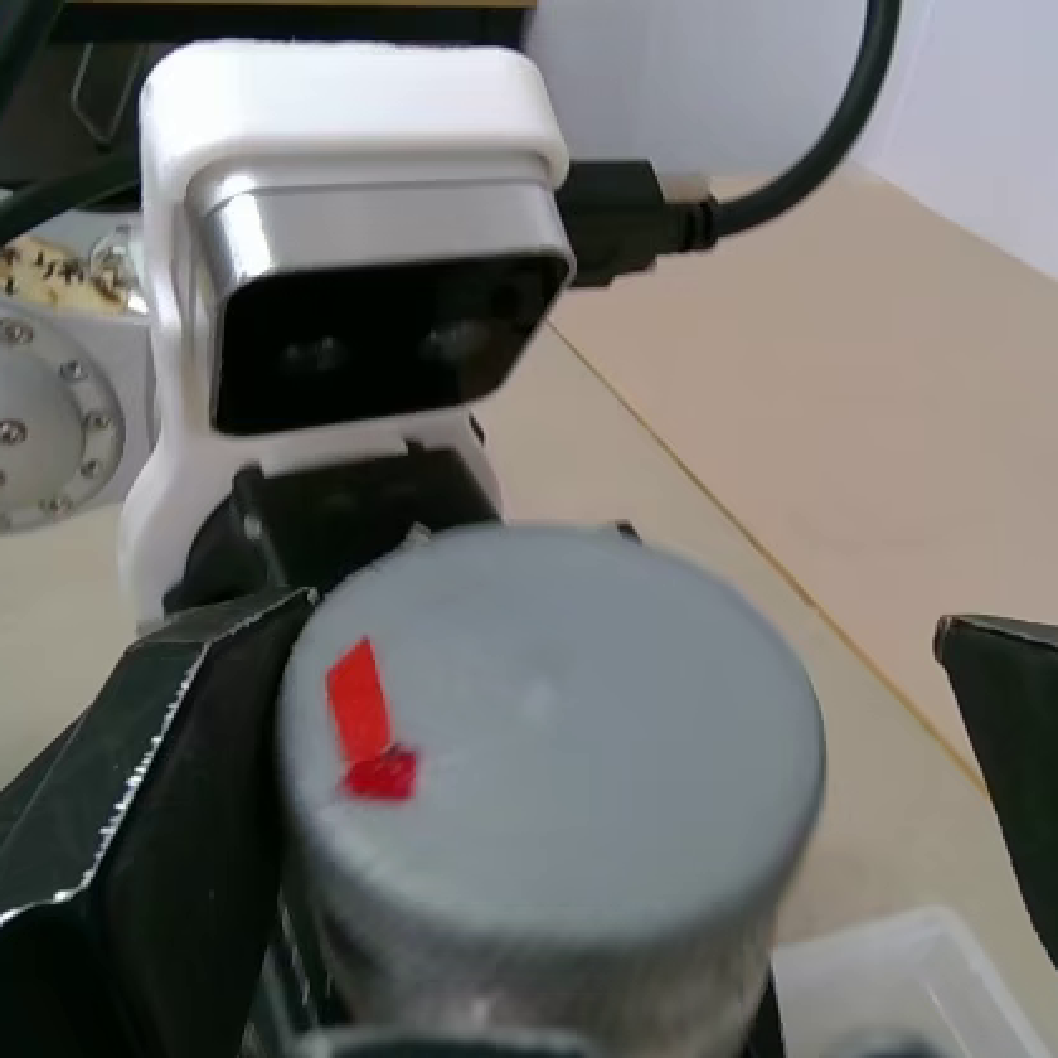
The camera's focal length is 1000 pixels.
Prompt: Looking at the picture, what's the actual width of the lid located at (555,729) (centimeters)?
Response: Best guess: 4.5 cm.

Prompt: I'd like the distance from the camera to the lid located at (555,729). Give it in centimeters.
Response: Maybe 8.0 cm.

